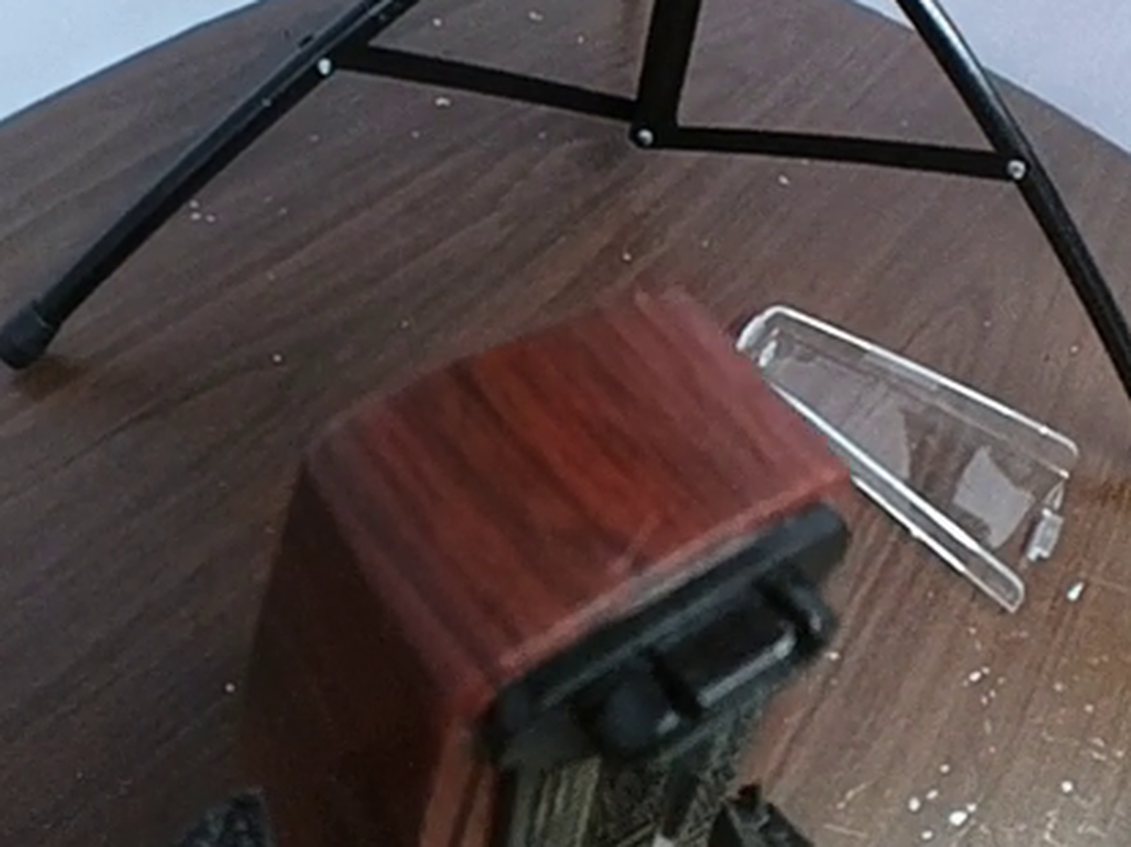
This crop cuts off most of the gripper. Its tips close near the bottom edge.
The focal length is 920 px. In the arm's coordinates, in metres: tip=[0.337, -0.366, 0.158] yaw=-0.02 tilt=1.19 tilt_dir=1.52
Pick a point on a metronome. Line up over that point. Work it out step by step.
Metronome: at (539, 484)
Going straight down, the gripper lands at: (490, 842)
Error right in the image ~ 0.000 m
Error up in the image ~ 0.012 m
Image right, in the arm's axes = (cos(yaw), sin(yaw)) = (cos(-0.02), sin(-0.02)) = (1.000, -0.020)
Image up, in the arm's axes = (-sin(yaw), cos(yaw)) = (0.020, 1.000)
Move = error right * image right + error up * image up = 0.000 * (1.000, -0.020) + 0.012 * (0.020, 1.000) = (0.000, 0.012) m
New position = tip + move = (0.337, -0.366) + (0.000, 0.012) = (0.337, -0.354) m
Distance to move = sqrt(0.000**2 + 0.012**2) = 0.012 m
Already lined up (within 0.02 m)? 0.012 < 0.02, so yes
